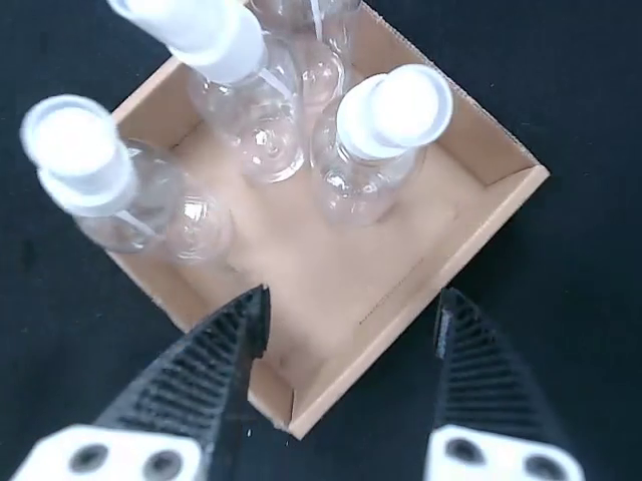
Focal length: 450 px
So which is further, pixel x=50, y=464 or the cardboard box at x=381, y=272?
The cardboard box at x=381, y=272
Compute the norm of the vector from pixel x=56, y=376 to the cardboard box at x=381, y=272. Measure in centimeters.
18.1 centimeters
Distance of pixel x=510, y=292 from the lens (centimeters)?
23.5 centimeters
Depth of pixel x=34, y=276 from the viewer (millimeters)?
247 millimeters
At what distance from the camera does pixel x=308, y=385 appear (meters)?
0.221 meters
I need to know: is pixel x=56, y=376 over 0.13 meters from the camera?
Yes
